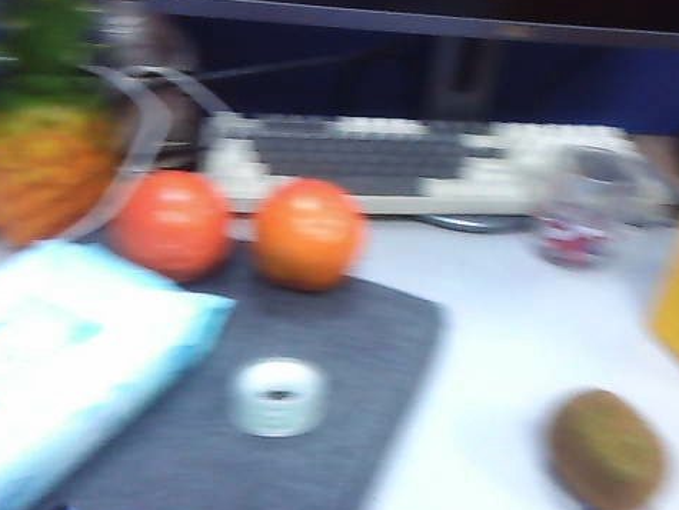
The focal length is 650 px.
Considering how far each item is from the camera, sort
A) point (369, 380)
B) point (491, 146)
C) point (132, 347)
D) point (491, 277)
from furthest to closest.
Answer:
1. point (491, 146)
2. point (491, 277)
3. point (369, 380)
4. point (132, 347)

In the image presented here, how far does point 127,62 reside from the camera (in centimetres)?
56.7

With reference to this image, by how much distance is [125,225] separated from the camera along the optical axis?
43.6 centimetres

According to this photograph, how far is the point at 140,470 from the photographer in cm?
32.6

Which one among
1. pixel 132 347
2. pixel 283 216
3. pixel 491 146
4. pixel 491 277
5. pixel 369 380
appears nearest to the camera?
pixel 132 347

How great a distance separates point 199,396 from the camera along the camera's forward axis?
0.370 metres

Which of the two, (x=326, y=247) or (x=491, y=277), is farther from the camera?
(x=491, y=277)

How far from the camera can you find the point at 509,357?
0.451 metres

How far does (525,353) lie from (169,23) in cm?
40.4

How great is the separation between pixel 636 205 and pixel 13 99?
0.532 metres

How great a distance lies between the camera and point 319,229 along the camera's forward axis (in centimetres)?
42.7

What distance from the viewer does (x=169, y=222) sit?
430 millimetres

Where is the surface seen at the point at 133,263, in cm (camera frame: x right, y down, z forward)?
(-13.6, 0.6, 44.1)

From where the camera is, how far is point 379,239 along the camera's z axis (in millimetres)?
576

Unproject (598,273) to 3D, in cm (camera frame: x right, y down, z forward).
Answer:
(22.6, 1.6, 55.3)

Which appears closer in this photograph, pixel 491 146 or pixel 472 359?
pixel 472 359

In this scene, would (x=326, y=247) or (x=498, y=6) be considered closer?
(x=326, y=247)

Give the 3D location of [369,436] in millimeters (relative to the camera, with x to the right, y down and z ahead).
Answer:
(17, 100, 356)

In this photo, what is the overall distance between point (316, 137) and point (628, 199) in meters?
0.294

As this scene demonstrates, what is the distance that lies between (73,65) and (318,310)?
245 mm

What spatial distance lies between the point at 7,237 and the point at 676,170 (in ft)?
2.140

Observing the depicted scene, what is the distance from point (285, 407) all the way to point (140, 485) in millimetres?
78

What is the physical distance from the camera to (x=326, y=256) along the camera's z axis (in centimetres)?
43.0
